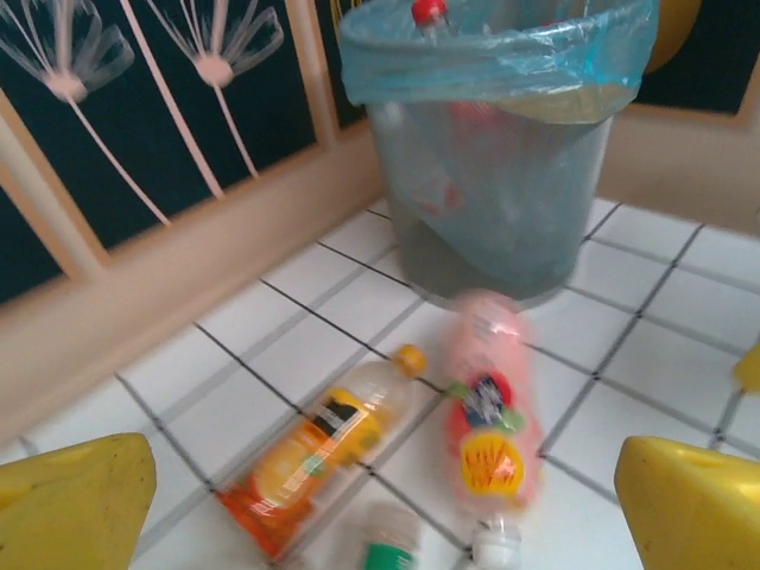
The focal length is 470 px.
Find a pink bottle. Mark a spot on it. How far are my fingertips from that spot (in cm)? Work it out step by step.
Where the fingertips would meet: pixel (384, 458), depth ~ 9.4 cm
Pink bottle: pixel (494, 434), depth ~ 31.8 cm
Ahead = object depth - fingertip depth = 31.8 - 9.4 = 22.4 cm
Right of the fingertips ~ 7.8 cm
Down from the fingertips ~ 6.5 cm
Distance = sqrt(ahead**2 + right**2 + down**2) = sqrt(22.4**2 + 7.8**2 + 6.5**2) = 24.6 cm
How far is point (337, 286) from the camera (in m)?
0.585
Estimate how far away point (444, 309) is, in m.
0.528
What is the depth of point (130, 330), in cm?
55.5
